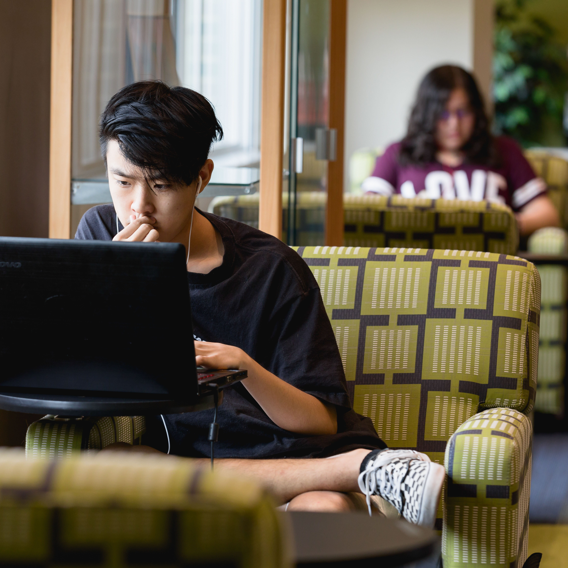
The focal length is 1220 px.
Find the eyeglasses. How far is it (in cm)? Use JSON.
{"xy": [456, 112], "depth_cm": 448.4}
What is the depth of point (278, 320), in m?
2.291
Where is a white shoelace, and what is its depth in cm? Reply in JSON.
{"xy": [385, 476], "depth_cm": 206.5}
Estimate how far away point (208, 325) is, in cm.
231.2
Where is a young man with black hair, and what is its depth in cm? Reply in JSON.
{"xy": [245, 323], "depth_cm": 229.6}
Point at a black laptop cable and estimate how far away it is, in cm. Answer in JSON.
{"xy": [214, 424], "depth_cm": 204.3}
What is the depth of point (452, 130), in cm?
447.3
